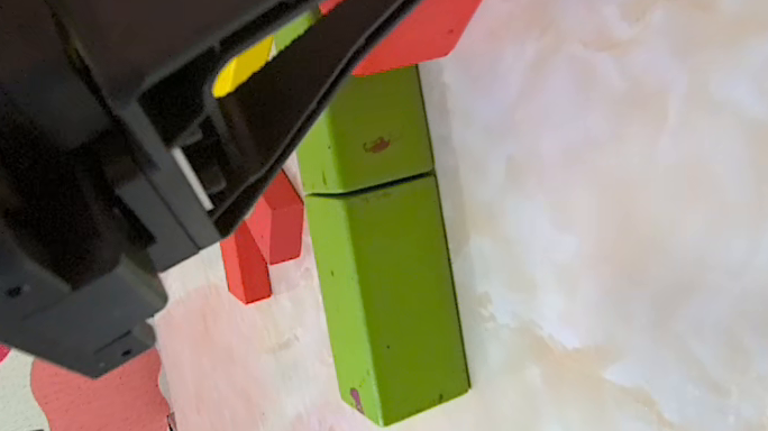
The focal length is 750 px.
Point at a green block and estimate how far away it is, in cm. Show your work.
Pixel: (375, 230)
Edges: (370, 190), (410, 415)
Size in the image = √((410 − 370)² + (415 − 190)²) = 229 px
Actual size ≈ 5.9 cm
Depth = focal length × actual size / size in the image = 750 × 5.9 / 229 = 19.3 cm
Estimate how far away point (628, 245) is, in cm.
15.2
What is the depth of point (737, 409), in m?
0.137
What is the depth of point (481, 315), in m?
0.206
